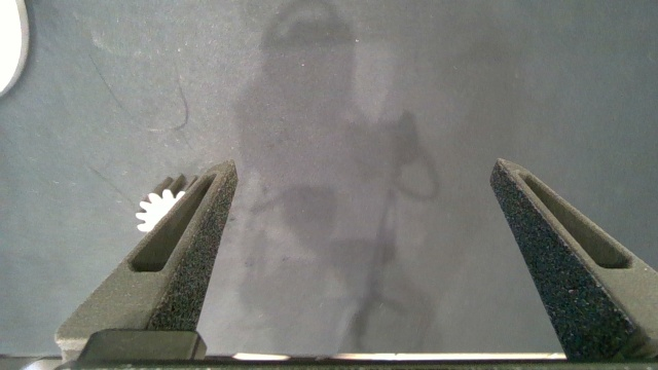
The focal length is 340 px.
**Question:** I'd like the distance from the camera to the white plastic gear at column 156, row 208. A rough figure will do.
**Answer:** about 9 in

